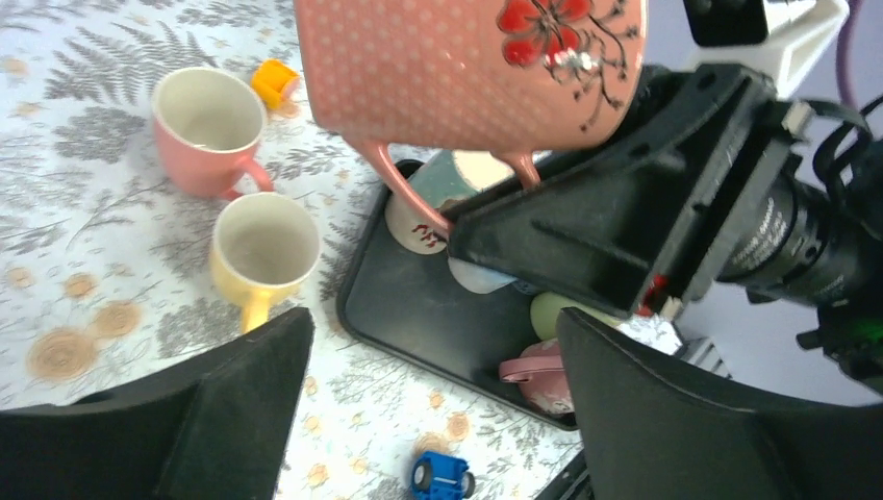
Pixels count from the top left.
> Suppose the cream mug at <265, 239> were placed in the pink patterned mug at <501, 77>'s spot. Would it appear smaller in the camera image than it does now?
no
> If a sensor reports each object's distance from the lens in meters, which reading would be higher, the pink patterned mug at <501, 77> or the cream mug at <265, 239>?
the cream mug
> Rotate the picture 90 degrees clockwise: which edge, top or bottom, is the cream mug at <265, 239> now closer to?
top
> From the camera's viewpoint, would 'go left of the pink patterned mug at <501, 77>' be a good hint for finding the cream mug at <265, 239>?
yes
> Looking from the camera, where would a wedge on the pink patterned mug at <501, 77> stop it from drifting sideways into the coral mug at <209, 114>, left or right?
left
